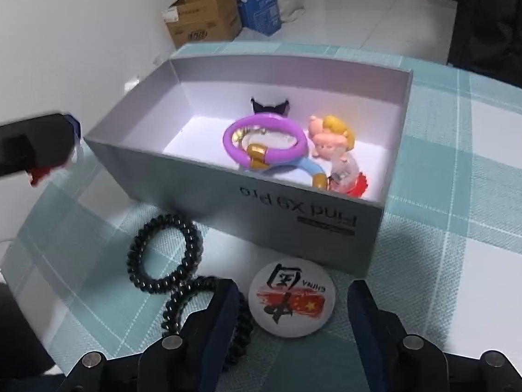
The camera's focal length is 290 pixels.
Would the gripper, opening to 20 mm, be wide enough for the round white badge at (291, 295)?

no

Which horizontal direction does the round white badge at (291, 295) take toward the box at (206, 15) in this image, right or left?

left

With the round white badge at (291, 295) as the destination, does the box at (206, 15) travel closer to the camera or farther from the camera?

closer

To head to the round white badge at (291, 295), should the box at (206, 15) move down or up in the image?

down

